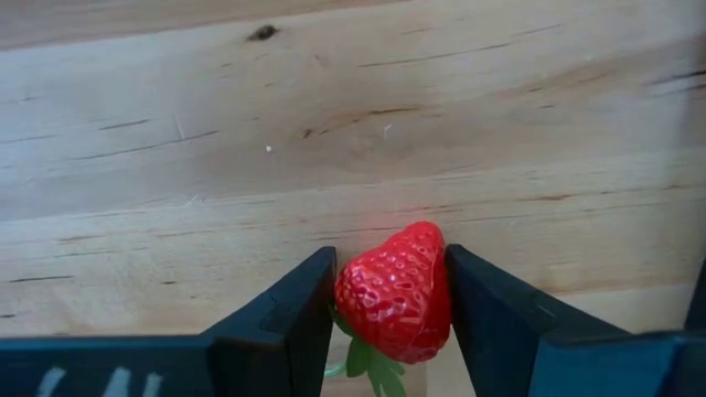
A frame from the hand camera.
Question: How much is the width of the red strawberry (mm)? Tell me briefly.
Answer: I'd estimate 29 millimetres.

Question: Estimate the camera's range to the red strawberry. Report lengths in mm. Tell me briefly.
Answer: The depth is 87 millimetres.

